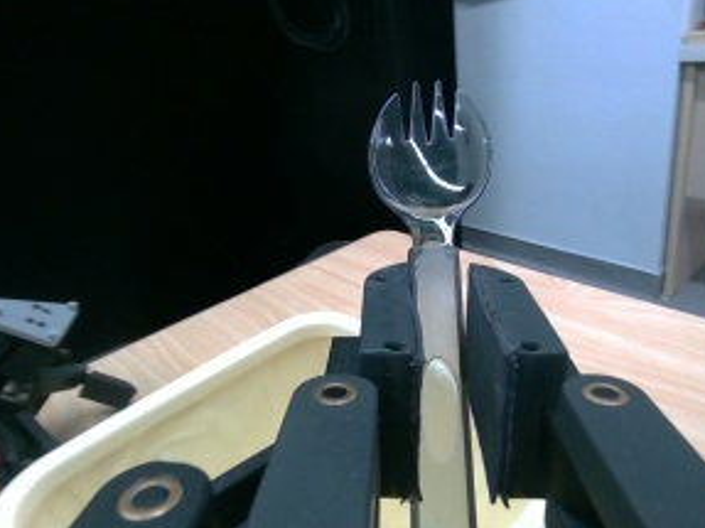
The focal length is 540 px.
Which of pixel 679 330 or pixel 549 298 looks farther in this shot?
pixel 549 298

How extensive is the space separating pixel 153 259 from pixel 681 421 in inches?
49.27

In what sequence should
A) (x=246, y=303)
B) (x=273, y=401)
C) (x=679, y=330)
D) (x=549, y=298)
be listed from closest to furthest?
1. (x=273, y=401)
2. (x=679, y=330)
3. (x=549, y=298)
4. (x=246, y=303)

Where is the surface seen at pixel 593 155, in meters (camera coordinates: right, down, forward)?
(0.713, -0.320, 1.531)

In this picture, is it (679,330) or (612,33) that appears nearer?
(679,330)

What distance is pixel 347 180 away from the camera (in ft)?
5.549

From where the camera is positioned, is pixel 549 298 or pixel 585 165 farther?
pixel 585 165

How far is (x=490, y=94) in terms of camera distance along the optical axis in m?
1.715

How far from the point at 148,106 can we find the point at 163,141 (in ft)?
0.272

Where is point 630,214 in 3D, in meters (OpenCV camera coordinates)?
(0.820, -0.145, 1.514)

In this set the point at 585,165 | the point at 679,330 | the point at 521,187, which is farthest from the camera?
the point at 521,187

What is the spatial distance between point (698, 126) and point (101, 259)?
149.1cm

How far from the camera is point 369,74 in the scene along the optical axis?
1632 mm

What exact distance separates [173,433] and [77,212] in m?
1.133

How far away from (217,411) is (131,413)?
0.120ft

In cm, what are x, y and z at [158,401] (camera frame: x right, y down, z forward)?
(-8.4, 6.0, 23.7)

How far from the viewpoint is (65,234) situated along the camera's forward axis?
4.009 feet

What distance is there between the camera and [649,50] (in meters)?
1.312

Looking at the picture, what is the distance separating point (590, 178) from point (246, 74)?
1027 millimetres

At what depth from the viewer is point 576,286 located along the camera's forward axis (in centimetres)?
54.7

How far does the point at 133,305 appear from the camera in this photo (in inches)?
53.85

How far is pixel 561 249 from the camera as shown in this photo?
5.690 feet

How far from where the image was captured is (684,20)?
122.9cm
